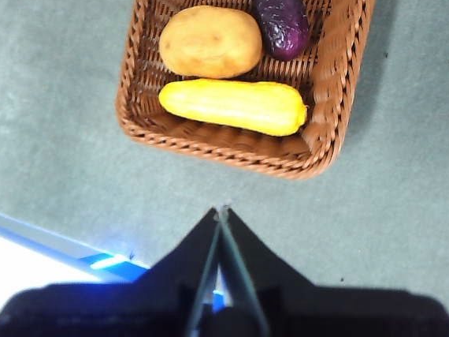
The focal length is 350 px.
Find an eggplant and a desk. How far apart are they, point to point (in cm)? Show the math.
Eggplant: at (276, 3), depth ≈ 28.8 cm
Desk: at (45, 117), depth ≈ 40.8 cm
Difference in the image plane ≈ 26.0 cm
Depth difference = 40.8 - 28.8 = 12.0 cm
Total distance = √(difference in the image plane² + depth difference²) = √(26.0² + 12.0²) = 28.6 cm
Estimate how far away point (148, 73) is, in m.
0.33
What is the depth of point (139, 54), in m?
0.32
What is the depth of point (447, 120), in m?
0.30
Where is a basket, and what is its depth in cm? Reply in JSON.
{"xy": [338, 76], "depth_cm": 26.6}
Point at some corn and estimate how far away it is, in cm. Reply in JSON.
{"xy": [233, 106], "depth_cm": 29.5}
